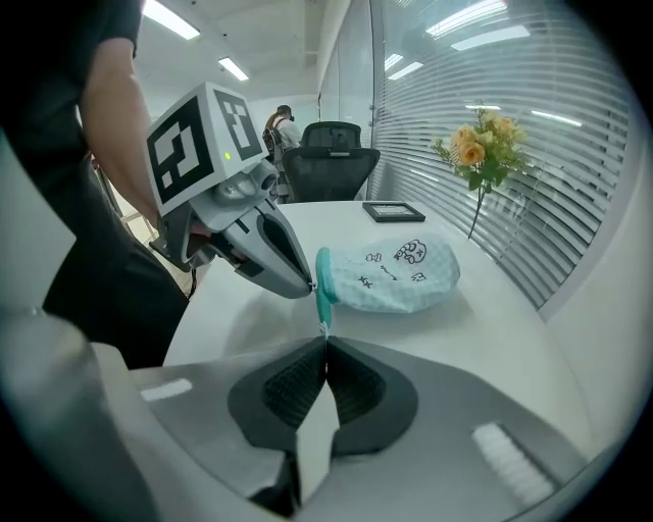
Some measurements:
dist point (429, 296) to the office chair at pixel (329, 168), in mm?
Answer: My estimate is 805 millimeters.
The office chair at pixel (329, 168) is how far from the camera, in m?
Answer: Close to 0.754 meters.
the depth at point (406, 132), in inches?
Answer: Looks like 20.5 inches.
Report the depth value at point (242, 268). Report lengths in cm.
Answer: Estimated at 12.2 centimeters.
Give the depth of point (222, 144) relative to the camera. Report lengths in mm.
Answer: 69 millimeters or so.
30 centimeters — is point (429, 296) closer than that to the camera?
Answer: Yes.
